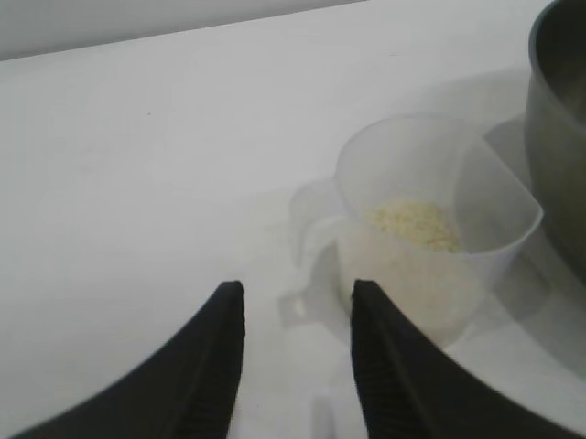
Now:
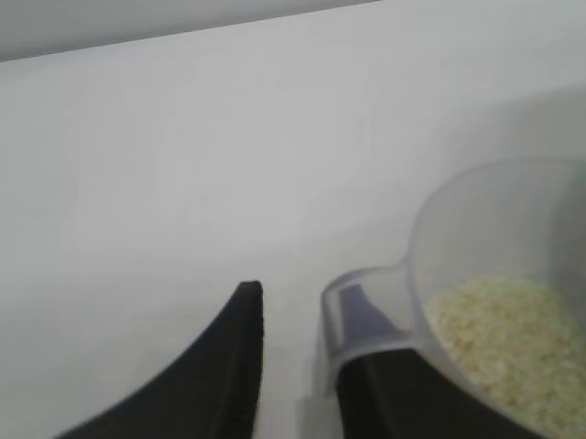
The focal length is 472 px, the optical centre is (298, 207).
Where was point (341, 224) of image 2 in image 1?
[307, 175]
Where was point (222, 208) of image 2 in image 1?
[218, 166]
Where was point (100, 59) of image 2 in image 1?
[109, 53]
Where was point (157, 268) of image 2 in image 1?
[171, 207]
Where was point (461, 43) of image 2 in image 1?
[404, 40]
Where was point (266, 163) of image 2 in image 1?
[250, 133]
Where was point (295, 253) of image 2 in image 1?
[273, 195]
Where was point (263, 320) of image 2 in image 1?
on the gripper
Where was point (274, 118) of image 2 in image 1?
[255, 99]
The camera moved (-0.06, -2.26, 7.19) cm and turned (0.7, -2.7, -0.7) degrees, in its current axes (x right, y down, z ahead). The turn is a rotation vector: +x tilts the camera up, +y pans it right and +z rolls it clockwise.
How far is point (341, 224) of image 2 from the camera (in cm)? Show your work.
Match in image 1: (307, 175)
Lens distortion: small
Without the rotation = (307, 175) rotated by (-0.7, 2.7, 0.7) degrees = (330, 181)
Shift in y = 181 − 224 = -43 px
Pixels from centre = 181 − 207 = -26 px
Depth = (focal length × move down − pixels from centre × move ahead) ÷ shift = (472 × (-2.26) − (-26) × 7.19) ÷ (-43) = (-1066.72 − (-186.94)) ÷ (-43) = -879.78 ÷ (-43) = 20.5 cm
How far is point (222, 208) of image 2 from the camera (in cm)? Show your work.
Match in image 1: (218, 166)
Lens distortion: small
Without the rotation = (218, 166) rotated by (-0.7, 2.7, 0.7) degrees = (241, 171)
Shift in y = 171 − 208 = -37 px
Pixels from centre = 171 − 207 = -36 px
Depth = (focal length × move down − pixels from centre × move ahead) ÷ shift = (472 × (-2.26) − (-36) × 7.19) ÷ (-37) = (-1066.72 − (-258.84)) ÷ (-37) = -807.88 ÷ (-37) = 21.8 cm
